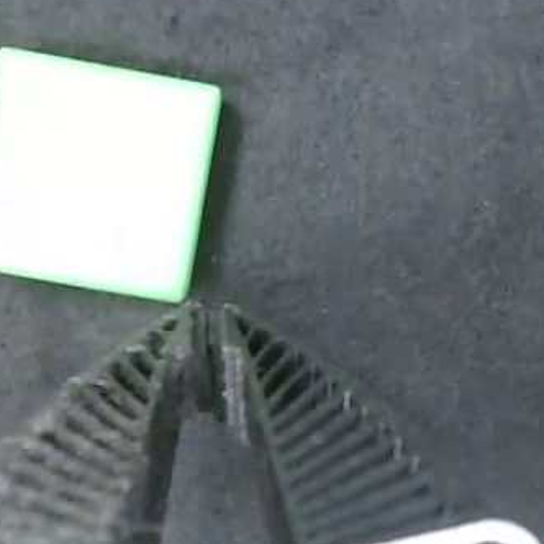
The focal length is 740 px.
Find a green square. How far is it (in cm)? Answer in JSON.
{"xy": [94, 174], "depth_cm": 12.0}
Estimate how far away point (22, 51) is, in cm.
12.1
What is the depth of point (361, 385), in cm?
13.4
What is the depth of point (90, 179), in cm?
12.0
